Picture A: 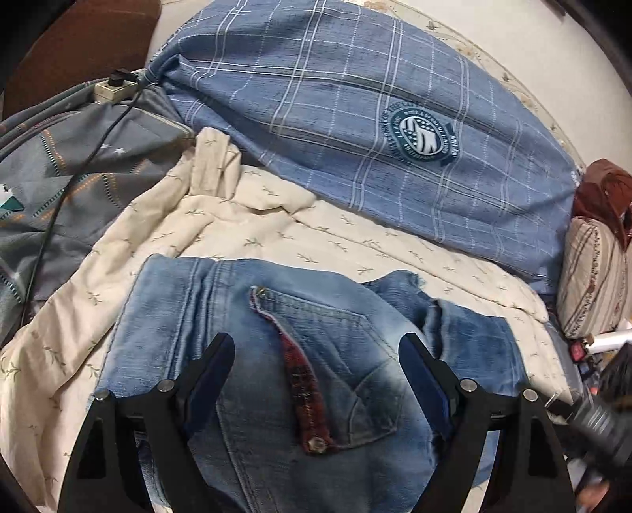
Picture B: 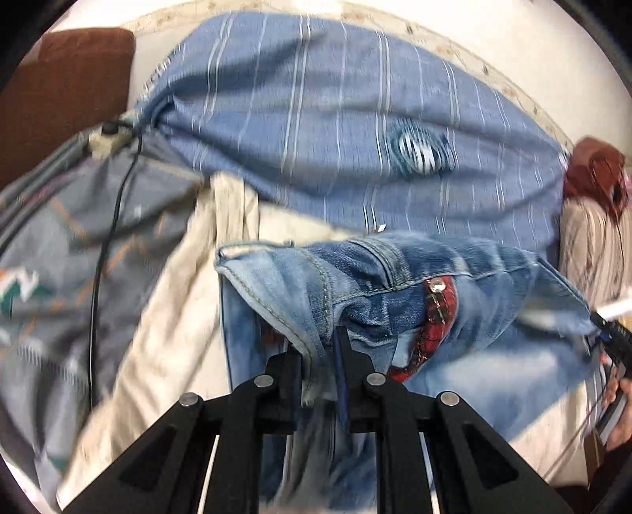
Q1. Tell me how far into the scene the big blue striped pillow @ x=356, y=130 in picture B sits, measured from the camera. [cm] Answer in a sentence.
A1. Seen from the camera, the big blue striped pillow @ x=356, y=130 in picture B lies at a depth of 37.8 centimetres.

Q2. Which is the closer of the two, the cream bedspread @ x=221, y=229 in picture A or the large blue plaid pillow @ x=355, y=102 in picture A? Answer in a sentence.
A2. Out of the cream bedspread @ x=221, y=229 in picture A and the large blue plaid pillow @ x=355, y=102 in picture A, closest to the camera is the cream bedspread.

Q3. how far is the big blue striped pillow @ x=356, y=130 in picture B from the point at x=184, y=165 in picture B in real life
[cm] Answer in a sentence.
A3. From the point at x=184, y=165 in picture B to the big blue striped pillow @ x=356, y=130 in picture B it is 30.5 centimetres.

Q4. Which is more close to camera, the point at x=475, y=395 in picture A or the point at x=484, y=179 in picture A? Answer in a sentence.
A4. Between the point at x=484, y=179 in picture A and the point at x=475, y=395 in picture A, the nearer to the camera turns out to be the point at x=475, y=395 in picture A.

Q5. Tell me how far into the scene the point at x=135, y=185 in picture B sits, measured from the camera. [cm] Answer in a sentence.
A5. Seen from the camera, the point at x=135, y=185 in picture B lies at a depth of 25.9 centimetres.

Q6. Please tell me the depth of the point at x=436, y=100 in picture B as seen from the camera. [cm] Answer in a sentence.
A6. The distance from the camera to the point at x=436, y=100 in picture B comes out to 35.2 centimetres.

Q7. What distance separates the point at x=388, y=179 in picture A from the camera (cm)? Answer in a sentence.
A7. By my estimate, the point at x=388, y=179 in picture A is 39.2 centimetres from the camera.

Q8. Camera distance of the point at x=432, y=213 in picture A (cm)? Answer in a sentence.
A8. The estimated depth of the point at x=432, y=213 in picture A from the camera is 40.5 centimetres.

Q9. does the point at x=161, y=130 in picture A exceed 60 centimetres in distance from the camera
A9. no

